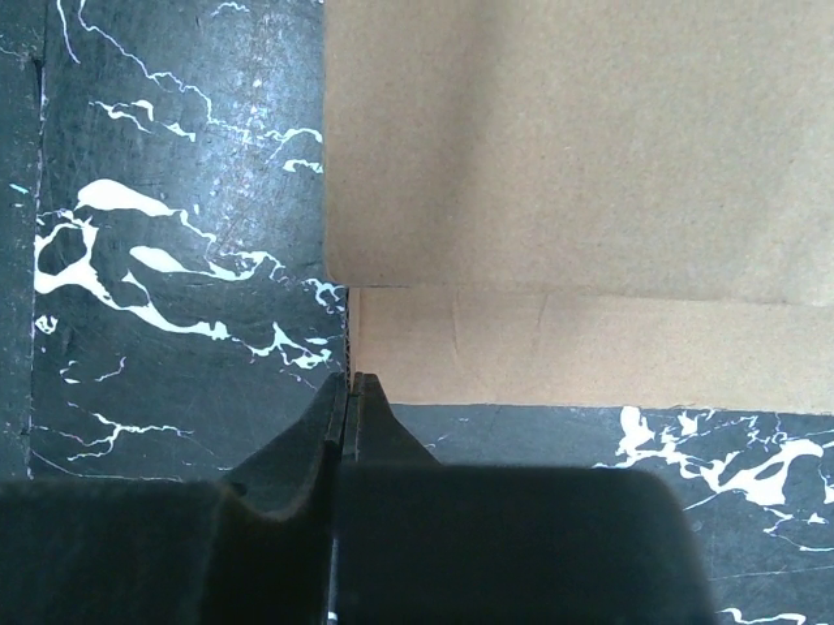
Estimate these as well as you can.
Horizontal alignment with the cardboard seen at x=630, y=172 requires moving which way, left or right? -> Easy: right.
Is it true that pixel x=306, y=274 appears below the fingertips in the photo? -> No.
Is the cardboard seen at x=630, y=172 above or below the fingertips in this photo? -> In the photo, the cardboard seen at x=630, y=172 is above the fingertips.
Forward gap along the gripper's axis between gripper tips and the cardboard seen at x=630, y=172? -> About 4 cm.
